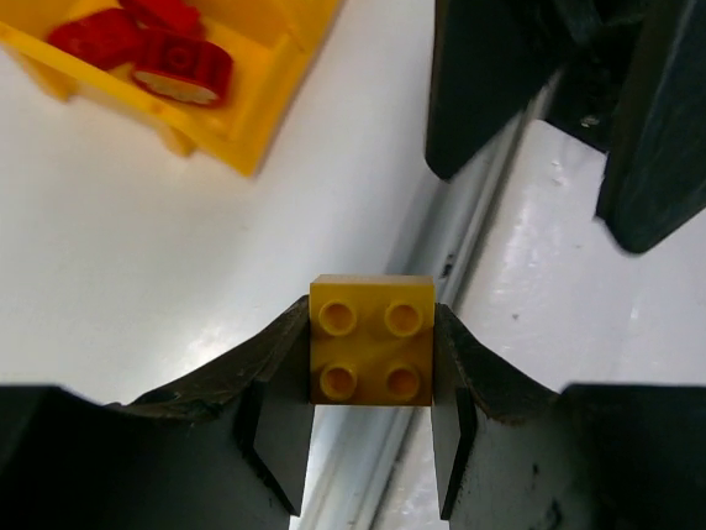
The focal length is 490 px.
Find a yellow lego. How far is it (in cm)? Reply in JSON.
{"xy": [373, 321], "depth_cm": 12.0}
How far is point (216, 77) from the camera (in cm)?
33.0
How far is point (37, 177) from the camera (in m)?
0.328
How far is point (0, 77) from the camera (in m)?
0.331
